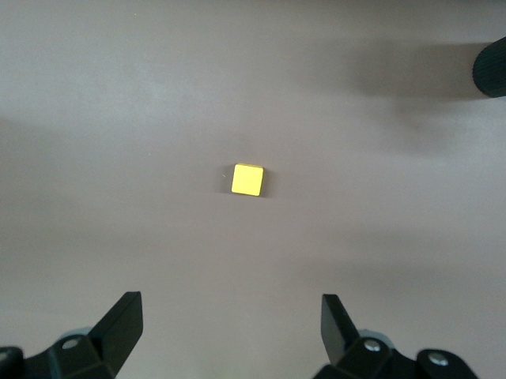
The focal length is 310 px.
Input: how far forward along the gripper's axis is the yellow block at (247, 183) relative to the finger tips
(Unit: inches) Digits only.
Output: 15.0
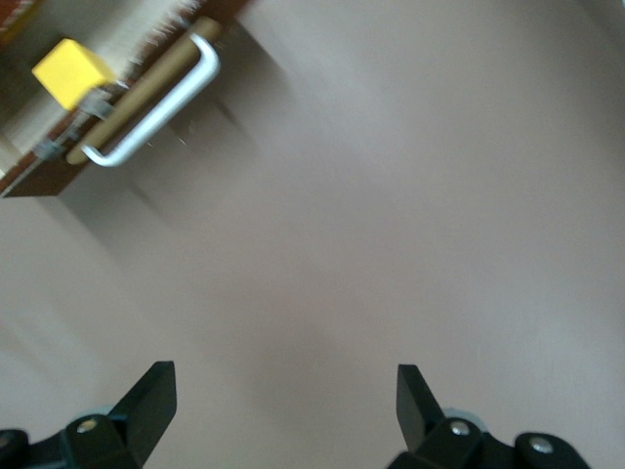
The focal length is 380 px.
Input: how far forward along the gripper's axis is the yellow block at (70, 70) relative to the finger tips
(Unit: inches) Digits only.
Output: 8.7
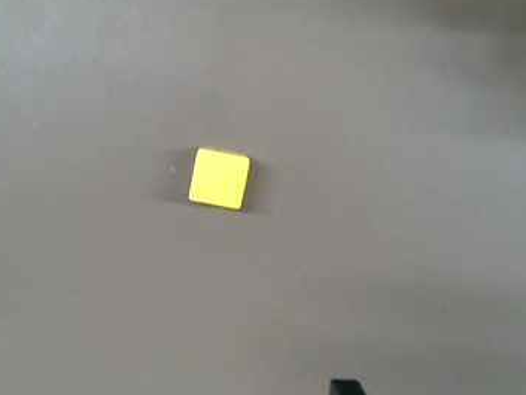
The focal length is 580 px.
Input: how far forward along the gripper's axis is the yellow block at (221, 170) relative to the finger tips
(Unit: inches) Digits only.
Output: 15.0
